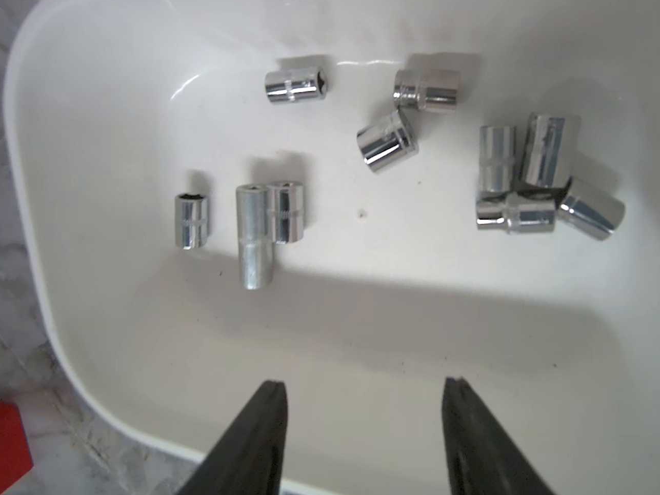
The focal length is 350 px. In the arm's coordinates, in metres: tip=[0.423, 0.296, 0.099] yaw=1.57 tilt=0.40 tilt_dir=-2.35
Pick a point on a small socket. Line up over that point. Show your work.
Small socket: at (286, 208)
Spot straight below the gripper: (414, 283)
Gap right in the image: about -0.060 m
Gap up in the image: about 0.033 m
Image right, in the arm's axes = (cos(yaw), sin(yaw)) = (cos(1.57), sin(1.57)) = (0.001, 1.000)
Image up, in the arm's axes = (-sin(yaw), cos(yaw)) = (-1.000, 0.001)
Move = gap right * image right + gap up * image up = -0.060 * (0.001, 1.000) + 0.033 * (-1.000, 0.001) = (-0.033, -0.060) m
Target = tip + move = (0.423, 0.296) + (-0.033, -0.060) = (0.390, 0.236) m
Distance to move = sqrt((-0.033)^2 + (-0.060)^2) = 0.068 m
Lined up to begin with (within 0.02 m)? 0.068 >= 0.02, so no
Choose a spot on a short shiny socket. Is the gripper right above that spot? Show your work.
Short shiny socket: at (296, 84)
Spot straight below the gripper: (414, 283)
Gap right in the image: about -0.053 m
Gap up in the image: about 0.086 m
Image right, in the arm's axes = (cos(yaw), sin(yaw)) = (cos(1.57), sin(1.57)) = (0.001, 1.000)
Image up, in the arm's axes = (-sin(yaw), cos(yaw)) = (-1.000, 0.001)
Move = gap right * image right + gap up * image up = -0.053 * (0.001, 1.000) + 0.086 * (-1.000, 0.001) = (-0.086, -0.053) m
Target = tip + move = (0.423, 0.296) + (-0.086, -0.053) = (0.337, 0.243) m
Distance to move = sqrt((-0.086)^2 + (-0.053)^2) = 0.101 m
Lined up (within 0.02 m)? 0.101 >= 0.02, so no
